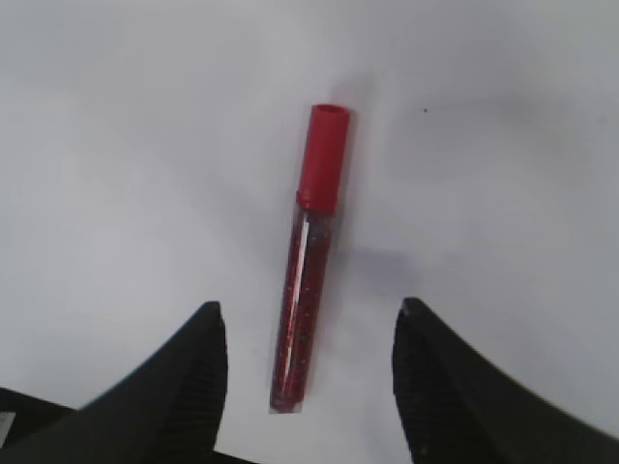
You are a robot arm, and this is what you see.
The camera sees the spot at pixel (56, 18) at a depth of 0.156 m.
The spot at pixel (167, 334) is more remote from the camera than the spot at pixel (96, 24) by 0.050 m.
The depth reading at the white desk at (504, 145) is 0.148 m.
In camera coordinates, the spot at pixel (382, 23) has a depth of 0.140 m.
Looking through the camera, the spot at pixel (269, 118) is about 0.157 m away.
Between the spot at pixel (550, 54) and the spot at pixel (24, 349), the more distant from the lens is the spot at pixel (24, 349).
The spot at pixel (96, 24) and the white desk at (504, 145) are 0.135 m apart.
